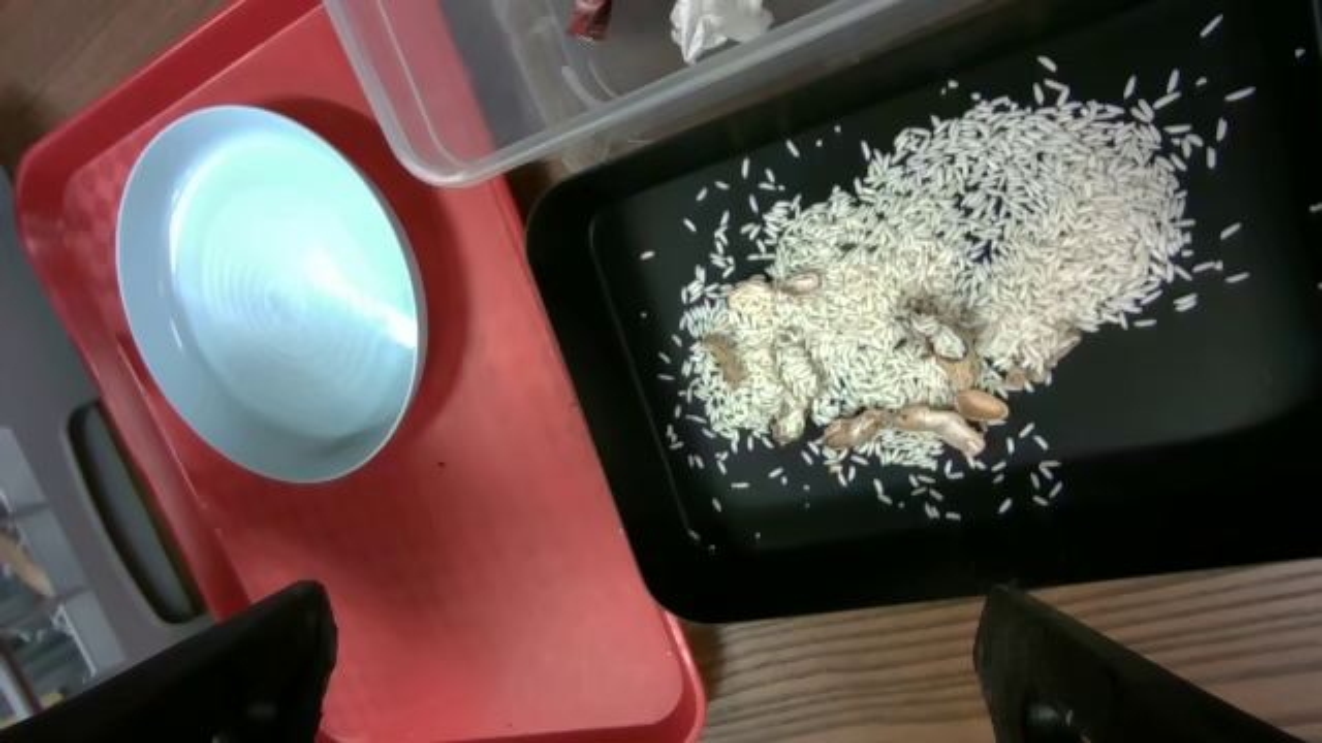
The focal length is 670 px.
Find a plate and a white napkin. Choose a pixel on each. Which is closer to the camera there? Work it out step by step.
Plate: at (263, 254), depth ≈ 33.8 cm
White napkin: at (705, 31), depth ≈ 22.3 cm
Depths: 22.3 < 33.8
Closer: white napkin
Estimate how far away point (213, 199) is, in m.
0.336
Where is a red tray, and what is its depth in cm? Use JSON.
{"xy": [511, 640], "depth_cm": 36.1}
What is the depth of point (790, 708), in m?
0.320
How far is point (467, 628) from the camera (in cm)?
36.8
